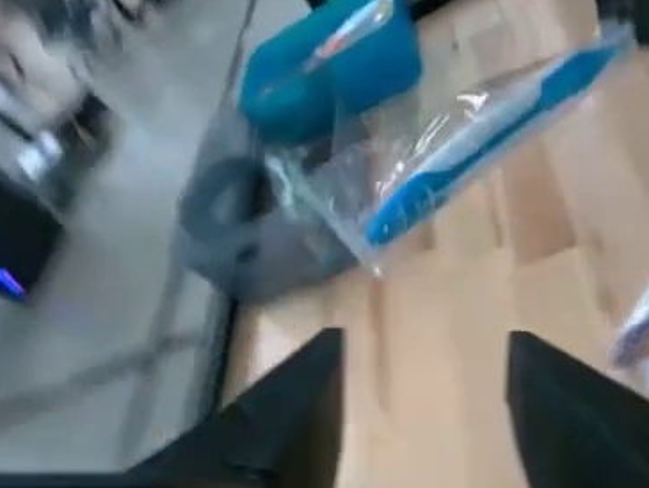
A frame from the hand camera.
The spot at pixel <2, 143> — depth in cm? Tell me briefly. Approximately 396.7 cm.
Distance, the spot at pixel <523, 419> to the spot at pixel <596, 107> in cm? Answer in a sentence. It's about 36.9 cm.
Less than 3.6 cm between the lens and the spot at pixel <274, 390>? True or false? false
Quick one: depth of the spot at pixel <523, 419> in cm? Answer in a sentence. It's roughly 9.3 cm from the lens.
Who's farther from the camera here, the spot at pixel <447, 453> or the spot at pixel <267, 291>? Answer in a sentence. The farther one is the spot at pixel <267, 291>.
